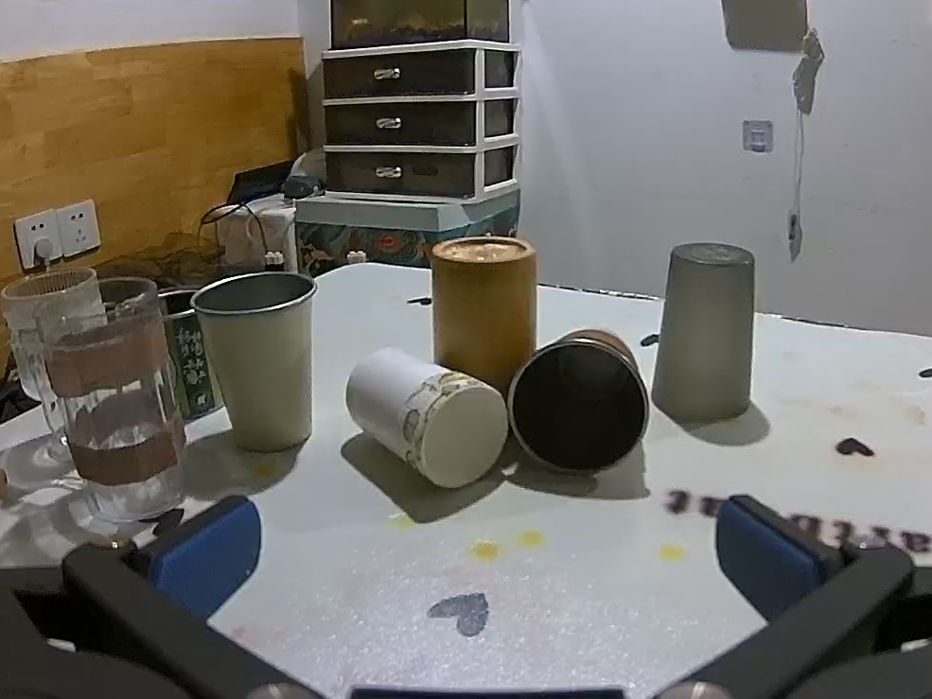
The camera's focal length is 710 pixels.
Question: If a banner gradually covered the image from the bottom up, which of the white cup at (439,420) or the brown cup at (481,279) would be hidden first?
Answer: the white cup

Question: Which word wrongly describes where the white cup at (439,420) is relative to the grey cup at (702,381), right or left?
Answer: right

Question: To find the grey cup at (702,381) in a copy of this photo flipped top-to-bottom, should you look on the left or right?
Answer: right

